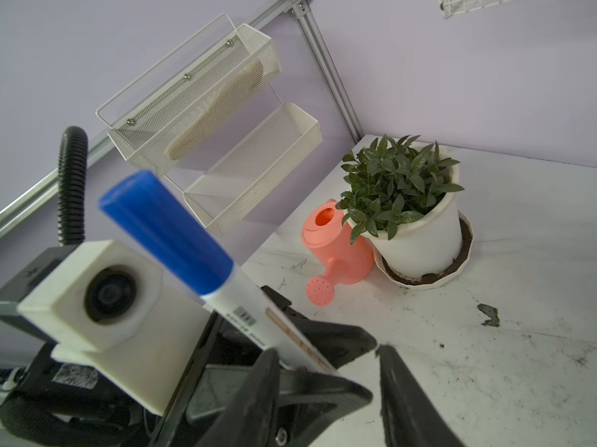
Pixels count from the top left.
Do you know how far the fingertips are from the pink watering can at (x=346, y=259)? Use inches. Approximately 13.0 inches.
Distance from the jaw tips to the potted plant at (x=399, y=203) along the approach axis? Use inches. Approx. 8.1 inches.
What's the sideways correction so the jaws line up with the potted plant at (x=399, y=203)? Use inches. Roughly 3.2 inches right for the potted plant at (x=399, y=203).
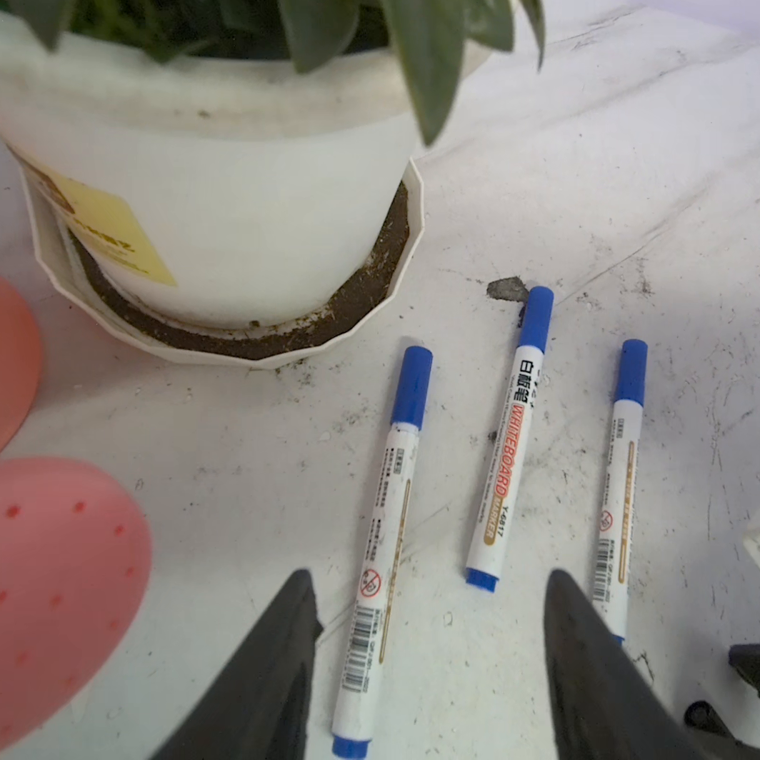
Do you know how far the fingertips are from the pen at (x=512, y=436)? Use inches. Approximately 4.8 inches.
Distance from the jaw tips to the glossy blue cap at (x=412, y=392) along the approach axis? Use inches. Approx. 4.4 inches.
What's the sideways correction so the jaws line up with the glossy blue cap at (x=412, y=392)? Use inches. Roughly 0.4 inches left for the glossy blue cap at (x=412, y=392).
